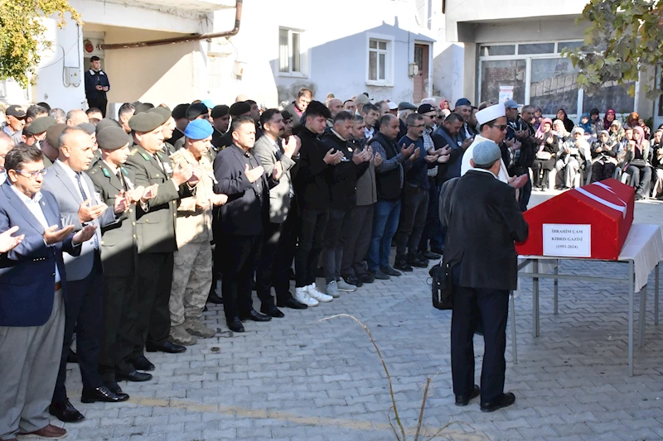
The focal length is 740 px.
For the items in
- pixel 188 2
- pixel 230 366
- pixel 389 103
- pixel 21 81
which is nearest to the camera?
pixel 230 366

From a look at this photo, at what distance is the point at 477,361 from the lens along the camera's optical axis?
6.50 m

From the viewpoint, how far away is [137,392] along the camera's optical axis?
577 centimetres

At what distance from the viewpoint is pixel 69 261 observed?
16.5 feet

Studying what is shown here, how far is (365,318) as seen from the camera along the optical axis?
25.6ft

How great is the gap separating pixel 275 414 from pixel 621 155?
1428cm

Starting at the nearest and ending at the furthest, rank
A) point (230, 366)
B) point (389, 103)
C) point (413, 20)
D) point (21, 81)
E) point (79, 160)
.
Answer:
point (79, 160) → point (230, 366) → point (21, 81) → point (389, 103) → point (413, 20)

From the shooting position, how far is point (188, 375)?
6.14 m

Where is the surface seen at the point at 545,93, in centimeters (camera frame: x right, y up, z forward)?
(800, 473, 2752)

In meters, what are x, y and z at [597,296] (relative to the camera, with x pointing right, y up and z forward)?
(3.16, -0.90, 8.73)

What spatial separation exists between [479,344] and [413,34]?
63.3 ft

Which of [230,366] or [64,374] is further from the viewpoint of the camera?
[230,366]

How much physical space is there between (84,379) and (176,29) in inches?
504

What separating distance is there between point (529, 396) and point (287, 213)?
10.9 ft

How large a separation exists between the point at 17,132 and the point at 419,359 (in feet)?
17.3

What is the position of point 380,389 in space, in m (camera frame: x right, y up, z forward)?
(0.39, -1.35, 5.86)

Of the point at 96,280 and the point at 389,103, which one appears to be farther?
the point at 389,103

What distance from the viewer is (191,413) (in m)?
5.36

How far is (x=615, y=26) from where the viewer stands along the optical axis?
570cm

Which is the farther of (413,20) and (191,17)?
(413,20)

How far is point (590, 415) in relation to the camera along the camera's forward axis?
5.35m

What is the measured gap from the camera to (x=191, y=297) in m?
6.99

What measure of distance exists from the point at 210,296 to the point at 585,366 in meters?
4.15
